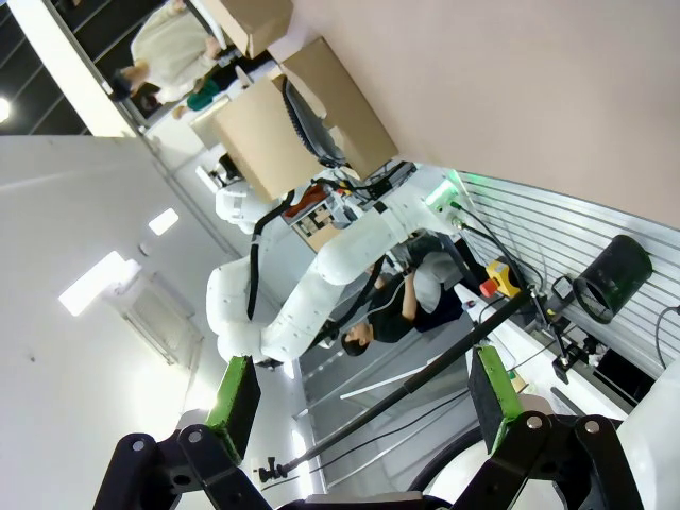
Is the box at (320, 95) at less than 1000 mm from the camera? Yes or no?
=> Yes.
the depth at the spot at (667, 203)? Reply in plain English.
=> The picture puts the spot at (667, 203) at a depth of 181 mm.
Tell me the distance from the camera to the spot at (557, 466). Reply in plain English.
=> The z-distance from the camera to the spot at (557, 466) is 81 mm.
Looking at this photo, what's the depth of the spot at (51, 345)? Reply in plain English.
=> The spot at (51, 345) sits 1796 mm from the camera.
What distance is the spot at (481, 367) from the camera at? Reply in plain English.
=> The spot at (481, 367) is at a depth of 118 mm.
